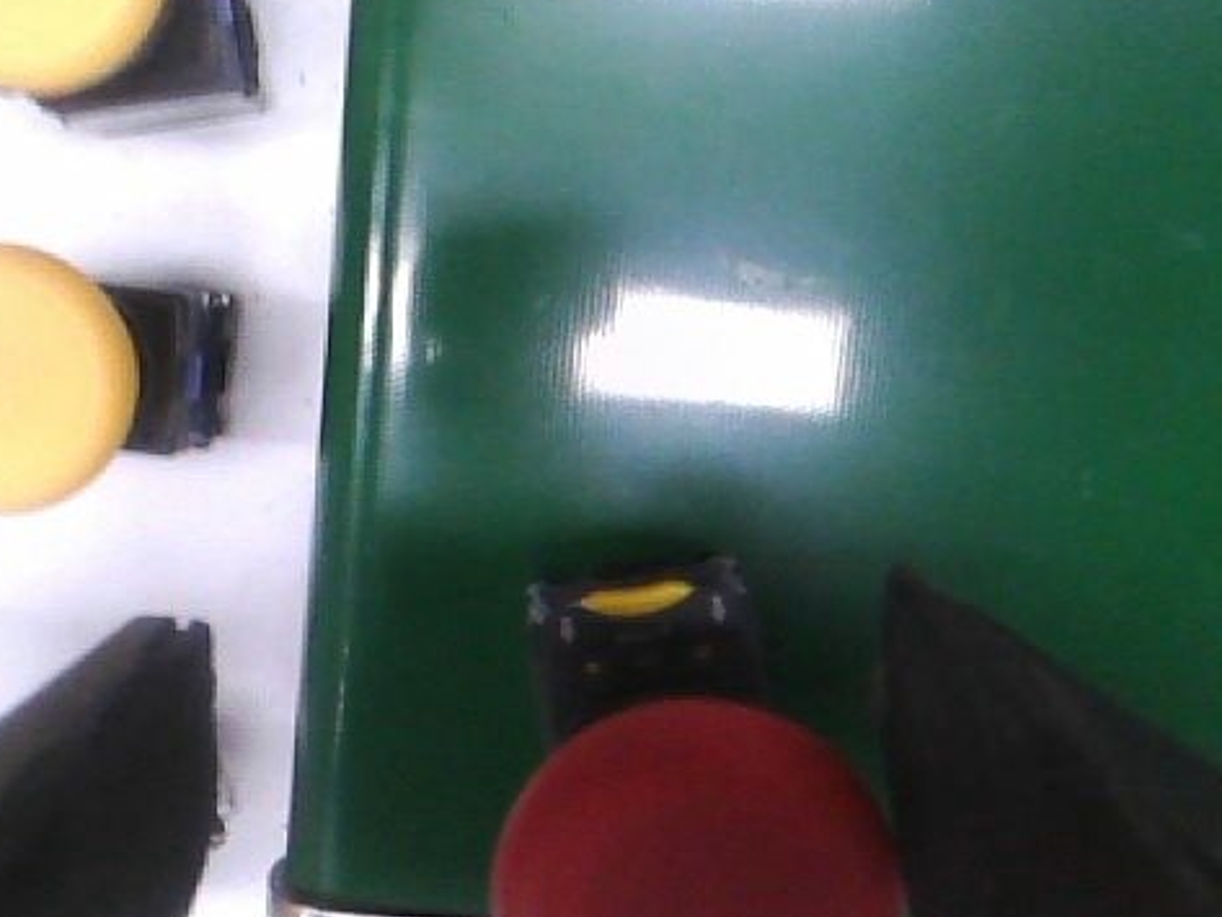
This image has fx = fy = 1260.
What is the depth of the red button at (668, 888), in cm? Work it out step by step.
Actual size ≈ 3.9 cm
Endpoints: (494, 888), (902, 888)
Size in the image = 902 − 494 = 408 px
Depth = focal length × actual size / size in the image = 1260 × 3.9 / 408 = 12.0 cm
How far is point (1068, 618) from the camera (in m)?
0.192
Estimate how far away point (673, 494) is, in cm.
18.9
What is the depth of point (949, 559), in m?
0.191
